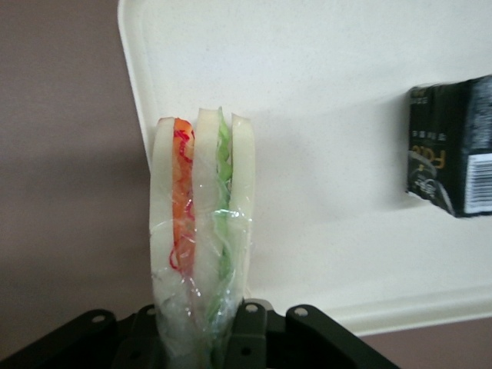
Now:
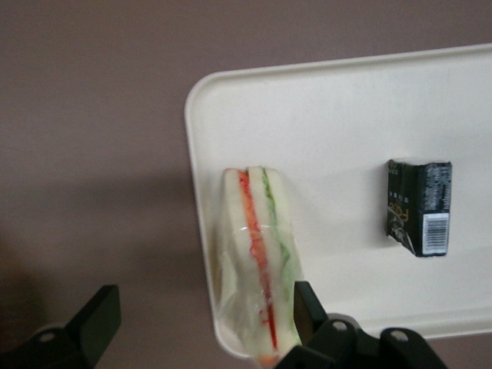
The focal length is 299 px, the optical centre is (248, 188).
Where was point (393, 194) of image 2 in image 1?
[419, 134]
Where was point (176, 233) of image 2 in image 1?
[125, 199]
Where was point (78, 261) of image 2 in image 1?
out of view
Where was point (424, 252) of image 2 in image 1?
[468, 211]
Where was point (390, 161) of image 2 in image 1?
[414, 88]
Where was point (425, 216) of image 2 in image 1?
[472, 158]
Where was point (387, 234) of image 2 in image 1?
[406, 190]
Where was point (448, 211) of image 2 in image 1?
out of view
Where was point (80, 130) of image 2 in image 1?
out of view
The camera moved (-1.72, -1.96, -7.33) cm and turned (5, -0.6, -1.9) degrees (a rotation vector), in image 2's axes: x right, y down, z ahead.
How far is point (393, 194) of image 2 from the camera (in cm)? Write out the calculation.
Match in image 1: (419, 134)
Lens distortion: small
Without the rotation = (419, 134) rotated by (-5, 0.6, 1.9) degrees = (423, 166)
Disparity in x = 423 - 393 = 30 px
Pixels from centre = 423 - 248 = 175 px
Depth = (focal length * move right - pixels from centre * move ahead) / disparity = (299 * (-1.72) - 175 * (-7.33)) / 30 = (-514.28 - (-1282.75)) / 30 = 768.47 / 30 = 25.6 cm
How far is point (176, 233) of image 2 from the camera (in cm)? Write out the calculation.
Match in image 1: (125, 199)
Lens distortion: small
Without the rotation = (125, 199) rotated by (-5, 0.6, 1.9) degrees = (127, 221)
Disparity in x = 127 - 176 = -49 px
Pixels from centre = 127 - 248 = -121 px
Depth = (focal length * move right - pixels from centre * move ahead) / disparity = (299 * (-1.72) - (-121) * (-7.33)) / (-49) = (-514.28 - 886.93) / (-49) = -1401.21 / (-49) = 28.6 cm
